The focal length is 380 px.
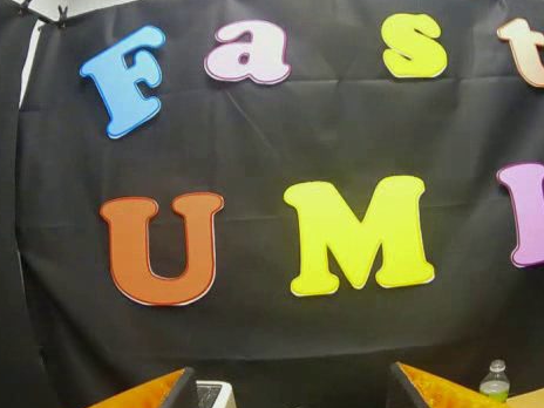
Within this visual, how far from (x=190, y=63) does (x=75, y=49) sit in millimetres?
375

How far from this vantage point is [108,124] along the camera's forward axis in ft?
2.840

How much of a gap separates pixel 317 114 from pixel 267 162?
0.176 meters

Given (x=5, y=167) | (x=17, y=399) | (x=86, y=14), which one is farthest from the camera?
(x=86, y=14)

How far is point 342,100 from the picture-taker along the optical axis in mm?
856

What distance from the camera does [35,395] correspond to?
684 millimetres

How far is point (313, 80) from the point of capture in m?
0.862

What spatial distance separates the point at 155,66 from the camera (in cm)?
87.4

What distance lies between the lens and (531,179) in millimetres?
785

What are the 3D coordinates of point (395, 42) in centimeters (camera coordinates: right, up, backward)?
(32.0, 48.8, -86.3)

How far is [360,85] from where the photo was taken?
85.6 centimetres

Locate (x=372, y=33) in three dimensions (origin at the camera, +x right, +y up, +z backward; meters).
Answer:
(0.257, 0.515, -0.866)

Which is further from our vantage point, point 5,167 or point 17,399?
point 5,167

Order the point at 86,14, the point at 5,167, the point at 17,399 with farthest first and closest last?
1. the point at 86,14
2. the point at 5,167
3. the point at 17,399

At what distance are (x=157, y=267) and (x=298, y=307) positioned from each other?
33.7cm

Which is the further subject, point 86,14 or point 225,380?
point 86,14

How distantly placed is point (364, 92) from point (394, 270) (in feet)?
1.608

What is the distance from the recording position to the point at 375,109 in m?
0.848

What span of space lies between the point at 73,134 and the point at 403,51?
2.942 ft

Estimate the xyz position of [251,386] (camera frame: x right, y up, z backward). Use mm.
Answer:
(-53, -465, -747)

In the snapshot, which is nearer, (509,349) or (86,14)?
(509,349)

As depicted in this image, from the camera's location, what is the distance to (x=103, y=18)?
890mm

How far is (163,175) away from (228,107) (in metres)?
0.238
